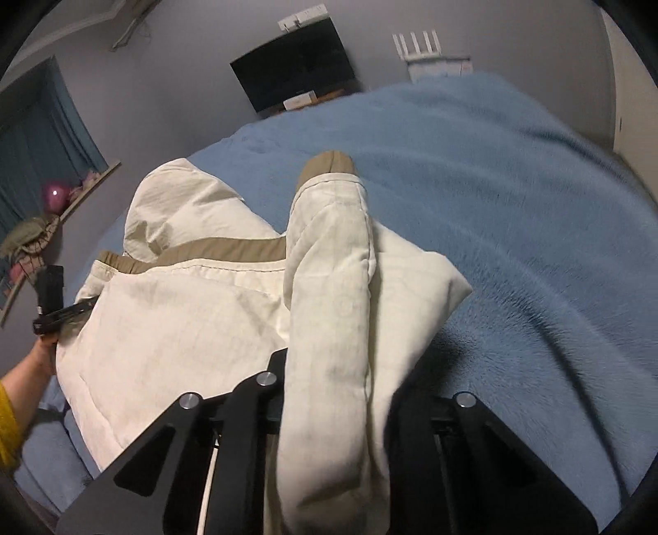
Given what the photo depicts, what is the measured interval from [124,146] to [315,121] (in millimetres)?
1962

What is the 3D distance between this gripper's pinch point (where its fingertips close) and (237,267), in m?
0.106

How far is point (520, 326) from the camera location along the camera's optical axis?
132mm

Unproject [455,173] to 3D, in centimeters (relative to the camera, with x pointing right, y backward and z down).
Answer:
(14.0, -23.7, -10.3)

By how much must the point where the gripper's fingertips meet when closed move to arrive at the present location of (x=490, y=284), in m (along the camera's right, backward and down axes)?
(0.117, -0.027, -0.025)

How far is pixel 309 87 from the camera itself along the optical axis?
4.234ft

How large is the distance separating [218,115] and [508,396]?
2199 millimetres

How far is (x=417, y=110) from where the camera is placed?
38.2cm

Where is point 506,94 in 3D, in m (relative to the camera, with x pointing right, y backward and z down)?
(0.342, -0.303, -0.332)

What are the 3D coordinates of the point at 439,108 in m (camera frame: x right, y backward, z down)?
(0.196, -0.350, -0.280)

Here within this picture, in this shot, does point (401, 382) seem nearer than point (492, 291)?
Yes

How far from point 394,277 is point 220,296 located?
5.29 inches

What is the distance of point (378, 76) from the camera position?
1205mm

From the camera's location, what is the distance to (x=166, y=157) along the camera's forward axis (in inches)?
70.17

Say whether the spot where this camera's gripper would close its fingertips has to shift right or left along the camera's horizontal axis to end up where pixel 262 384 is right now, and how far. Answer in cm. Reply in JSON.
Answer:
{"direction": "left", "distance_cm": 2.2}

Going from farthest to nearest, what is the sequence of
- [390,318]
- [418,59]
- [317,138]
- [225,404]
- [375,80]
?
1. [375,80]
2. [418,59]
3. [317,138]
4. [390,318]
5. [225,404]

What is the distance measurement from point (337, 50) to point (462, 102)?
124.7cm

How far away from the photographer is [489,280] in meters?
0.158

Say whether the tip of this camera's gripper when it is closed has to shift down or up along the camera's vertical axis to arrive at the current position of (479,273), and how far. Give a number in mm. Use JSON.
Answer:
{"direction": "up", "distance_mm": 32}

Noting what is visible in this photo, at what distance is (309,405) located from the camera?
0.063 meters

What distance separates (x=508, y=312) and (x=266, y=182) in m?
0.386

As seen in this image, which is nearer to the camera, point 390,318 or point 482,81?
point 390,318

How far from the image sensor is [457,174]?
0.768 feet

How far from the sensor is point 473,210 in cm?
20.1

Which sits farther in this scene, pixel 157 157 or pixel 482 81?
pixel 157 157

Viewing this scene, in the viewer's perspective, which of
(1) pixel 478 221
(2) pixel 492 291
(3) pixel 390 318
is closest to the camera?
(3) pixel 390 318

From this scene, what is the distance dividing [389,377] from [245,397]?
0.149ft
